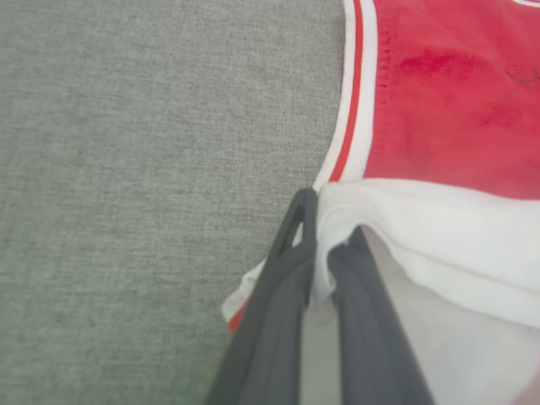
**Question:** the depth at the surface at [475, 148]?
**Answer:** 14.2 centimetres

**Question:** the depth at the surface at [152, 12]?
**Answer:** 16.6 centimetres

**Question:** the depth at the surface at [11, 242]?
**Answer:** 12.3 centimetres

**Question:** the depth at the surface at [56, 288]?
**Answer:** 11.8 centimetres

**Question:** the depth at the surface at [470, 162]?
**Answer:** 13.9 centimetres

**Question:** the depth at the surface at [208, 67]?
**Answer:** 15.4 centimetres

